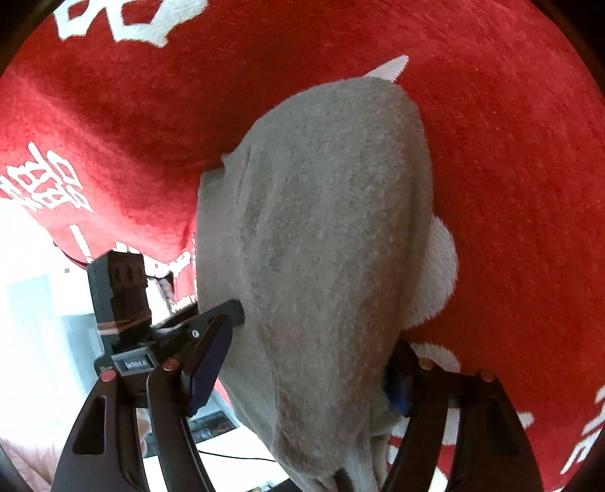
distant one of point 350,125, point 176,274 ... Point 176,274.
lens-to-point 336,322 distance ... 0.080 m.
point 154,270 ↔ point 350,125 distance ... 0.987 m.
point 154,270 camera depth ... 0.843 m.
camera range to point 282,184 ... 0.103 m.
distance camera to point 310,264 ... 0.090 m.
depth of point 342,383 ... 0.077 m.
